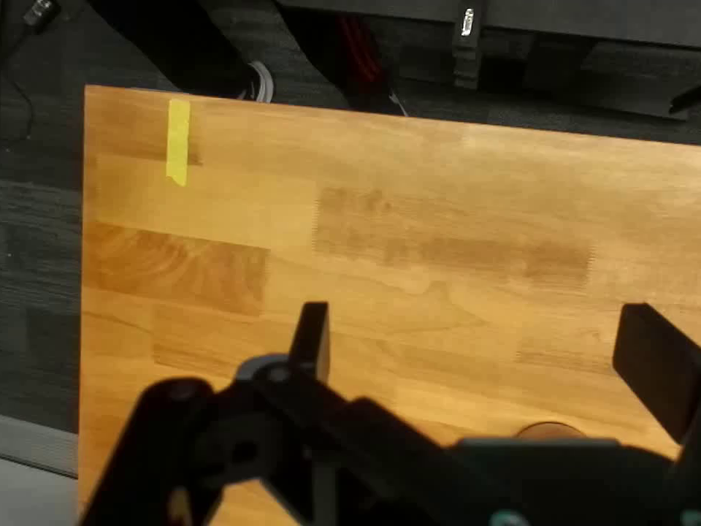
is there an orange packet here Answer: nope
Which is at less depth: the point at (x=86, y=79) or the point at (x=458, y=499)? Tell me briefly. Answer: The point at (x=458, y=499), it seems.
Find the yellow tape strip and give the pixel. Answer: (x=178, y=142)
